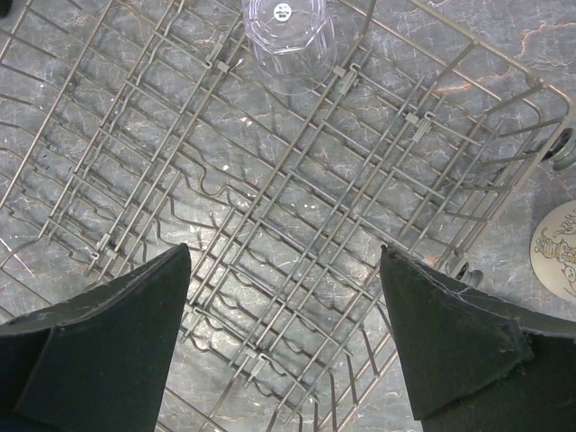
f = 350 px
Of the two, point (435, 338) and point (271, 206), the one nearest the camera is point (435, 338).
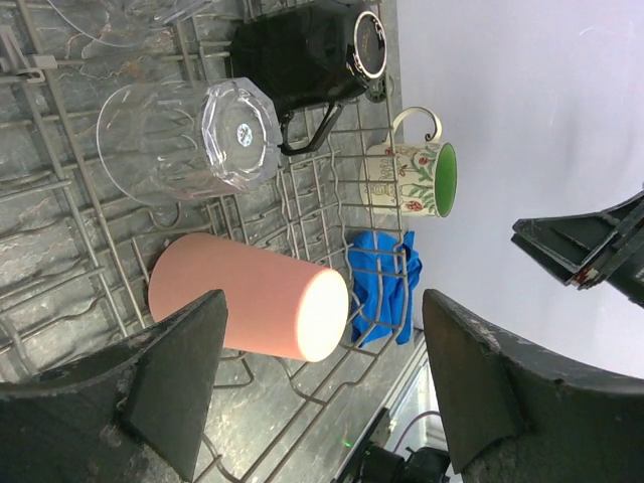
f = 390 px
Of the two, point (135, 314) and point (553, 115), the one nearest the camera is point (135, 314).
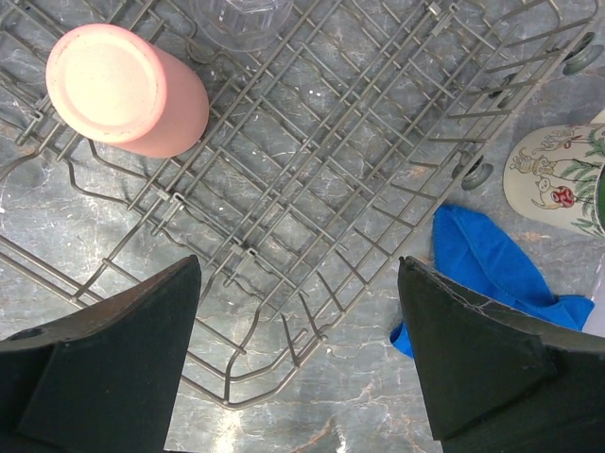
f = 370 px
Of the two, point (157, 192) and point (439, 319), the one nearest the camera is point (439, 319).
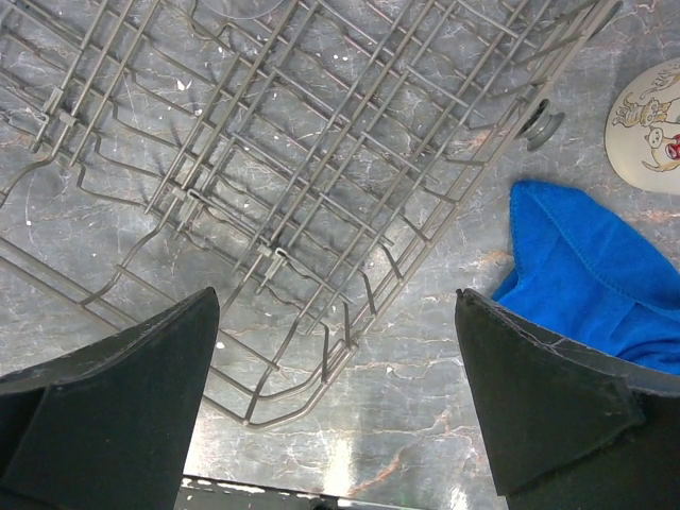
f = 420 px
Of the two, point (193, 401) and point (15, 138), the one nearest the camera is point (193, 401).
